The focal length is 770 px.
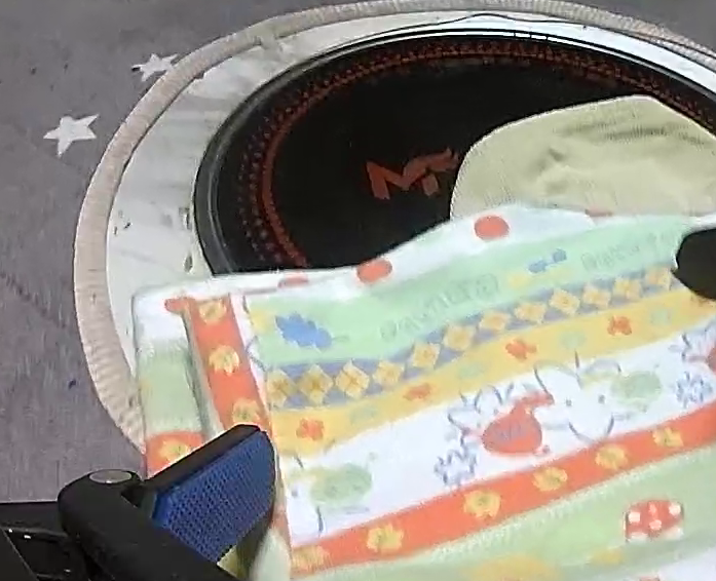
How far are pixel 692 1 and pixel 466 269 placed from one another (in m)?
0.298

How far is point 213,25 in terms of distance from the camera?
372 mm

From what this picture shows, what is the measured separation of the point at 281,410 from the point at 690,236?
0.378 feet

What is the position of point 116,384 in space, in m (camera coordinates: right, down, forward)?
(-0.069, 0.026, 0.207)

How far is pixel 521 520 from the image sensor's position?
0.509 feet

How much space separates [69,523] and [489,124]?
0.820ft

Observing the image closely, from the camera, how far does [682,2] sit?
39.0 centimetres

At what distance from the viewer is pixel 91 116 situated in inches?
12.25

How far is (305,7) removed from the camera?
381 mm

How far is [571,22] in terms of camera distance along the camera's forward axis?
0.372 metres

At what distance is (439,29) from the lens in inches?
14.36

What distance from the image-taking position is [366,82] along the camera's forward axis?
1.081 feet

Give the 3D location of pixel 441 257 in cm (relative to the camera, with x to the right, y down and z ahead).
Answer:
(2.3, -0.9, 20.8)

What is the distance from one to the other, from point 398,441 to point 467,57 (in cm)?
23.1

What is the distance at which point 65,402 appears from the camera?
203 millimetres

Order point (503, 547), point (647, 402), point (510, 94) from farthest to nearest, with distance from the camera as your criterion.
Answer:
point (510, 94) → point (647, 402) → point (503, 547)

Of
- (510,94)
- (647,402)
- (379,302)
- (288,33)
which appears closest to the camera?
(647,402)

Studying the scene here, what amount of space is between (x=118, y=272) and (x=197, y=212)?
38 millimetres

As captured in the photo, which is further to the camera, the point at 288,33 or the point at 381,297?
the point at 288,33

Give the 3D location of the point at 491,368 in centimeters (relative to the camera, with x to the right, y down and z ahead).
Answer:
(3.2, 1.9, 18.1)

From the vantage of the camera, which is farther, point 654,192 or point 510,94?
point 510,94

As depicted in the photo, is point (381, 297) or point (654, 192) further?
point (654, 192)

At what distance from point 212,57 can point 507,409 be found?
9.55 inches
